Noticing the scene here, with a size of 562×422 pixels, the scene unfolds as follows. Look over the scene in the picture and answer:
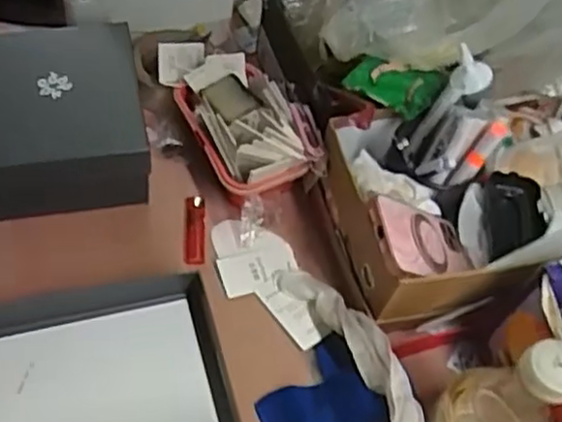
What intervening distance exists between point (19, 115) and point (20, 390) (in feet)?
0.867

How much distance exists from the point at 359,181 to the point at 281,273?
0.409 ft

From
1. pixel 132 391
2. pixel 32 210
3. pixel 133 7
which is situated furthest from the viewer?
pixel 133 7

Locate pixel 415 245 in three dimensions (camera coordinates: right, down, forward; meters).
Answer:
(0.113, 0.030, 0.625)

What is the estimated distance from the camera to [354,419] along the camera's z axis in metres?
0.618

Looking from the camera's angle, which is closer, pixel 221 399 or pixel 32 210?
pixel 221 399

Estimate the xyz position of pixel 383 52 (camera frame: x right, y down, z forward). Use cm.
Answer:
(10.0, -15.7, 73.0)

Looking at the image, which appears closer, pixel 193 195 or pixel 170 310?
pixel 170 310

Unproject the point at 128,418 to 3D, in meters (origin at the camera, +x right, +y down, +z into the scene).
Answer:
(-0.137, 0.186, 0.621)

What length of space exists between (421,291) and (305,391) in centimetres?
13.6

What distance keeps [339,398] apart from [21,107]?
0.410m

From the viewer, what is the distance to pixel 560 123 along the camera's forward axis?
79.0 centimetres

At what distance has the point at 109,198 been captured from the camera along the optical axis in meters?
0.720

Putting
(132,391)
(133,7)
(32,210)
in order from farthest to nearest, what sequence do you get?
(133,7) > (32,210) > (132,391)

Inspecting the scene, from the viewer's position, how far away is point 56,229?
719mm

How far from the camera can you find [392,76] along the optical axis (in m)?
0.709

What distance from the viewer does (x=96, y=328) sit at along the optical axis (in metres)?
0.658

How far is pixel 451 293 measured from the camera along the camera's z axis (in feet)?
2.124

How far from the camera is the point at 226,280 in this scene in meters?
0.710

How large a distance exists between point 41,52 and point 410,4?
370 millimetres

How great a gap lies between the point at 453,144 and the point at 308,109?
0.509 feet

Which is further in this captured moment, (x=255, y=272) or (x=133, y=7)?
(x=133, y=7)

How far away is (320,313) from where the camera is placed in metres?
0.677
